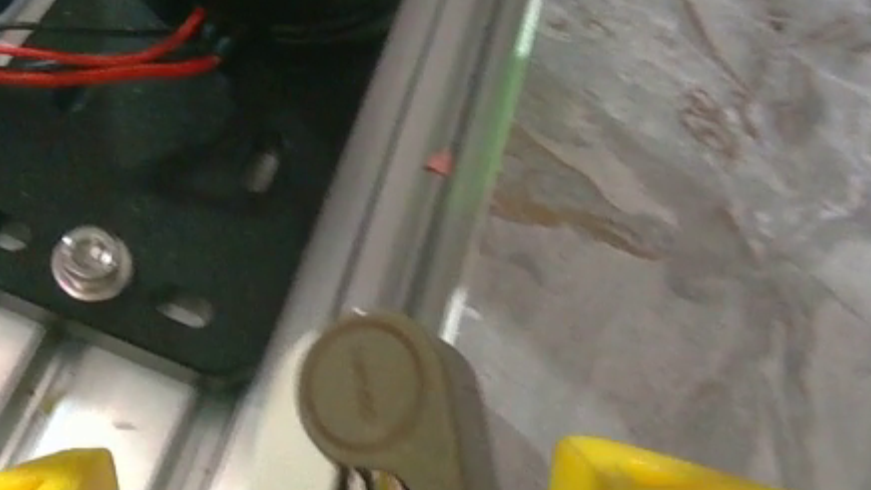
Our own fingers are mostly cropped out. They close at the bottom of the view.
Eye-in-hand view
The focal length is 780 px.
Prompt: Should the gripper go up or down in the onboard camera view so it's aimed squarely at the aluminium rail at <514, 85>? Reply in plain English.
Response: Head up to aim at the aluminium rail at <514, 85>.

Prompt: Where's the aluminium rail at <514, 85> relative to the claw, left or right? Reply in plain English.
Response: Right, no doubt.

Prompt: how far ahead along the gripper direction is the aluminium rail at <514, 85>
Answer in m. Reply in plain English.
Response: The aluminium rail at <514, 85>: 0.120 m.

